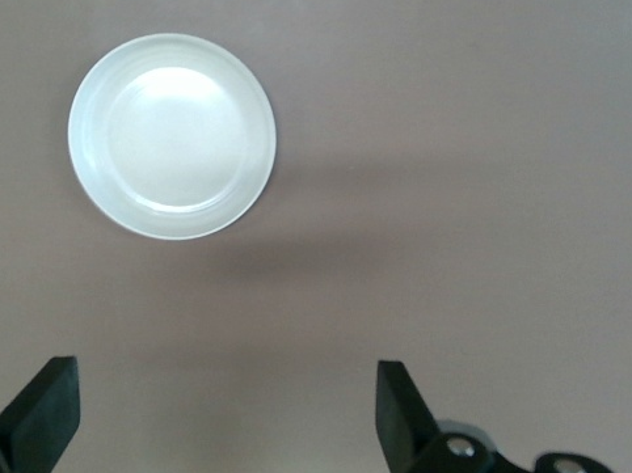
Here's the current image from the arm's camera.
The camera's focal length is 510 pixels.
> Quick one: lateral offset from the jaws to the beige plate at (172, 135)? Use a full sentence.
The lateral shift required before the jaws line up with the beige plate is 3.1 inches to the left.
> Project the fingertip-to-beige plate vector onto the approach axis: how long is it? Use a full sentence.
In the gripper's forward direction, the gap from the tips to the beige plate measures 13.9 inches.
